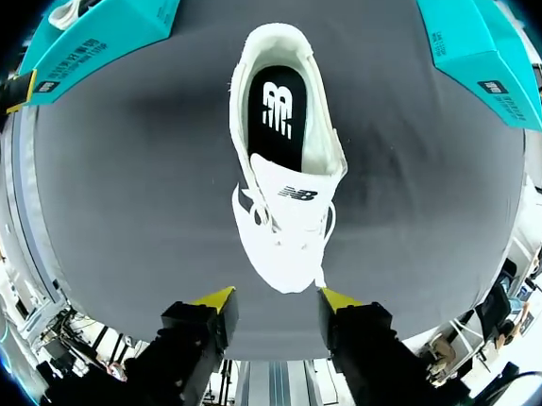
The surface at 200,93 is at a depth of 8.3in.
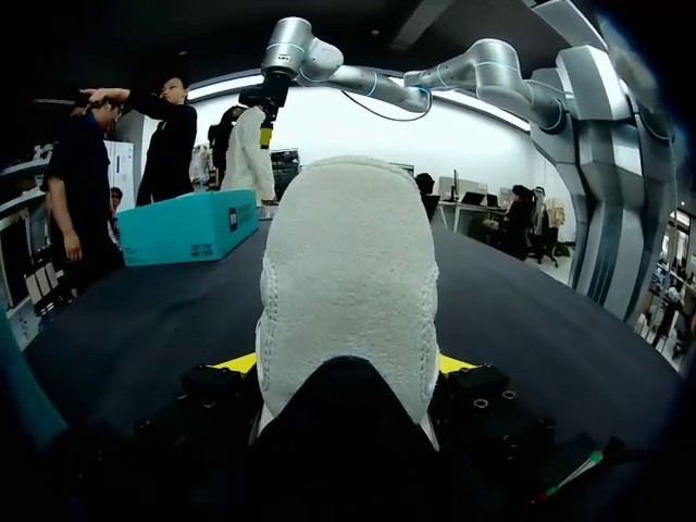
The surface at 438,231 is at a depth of 27.5in.
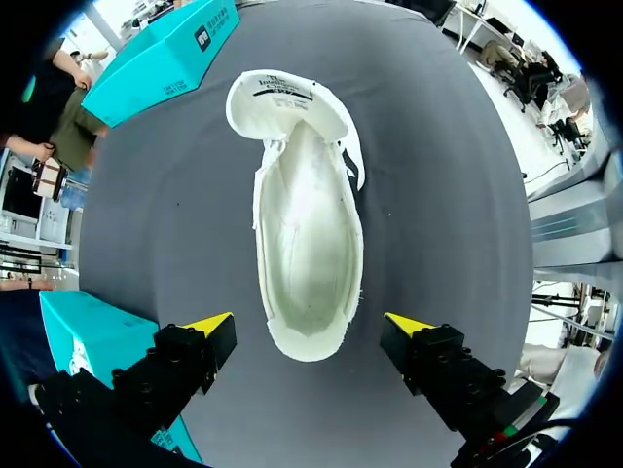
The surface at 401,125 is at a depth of 9.7in.
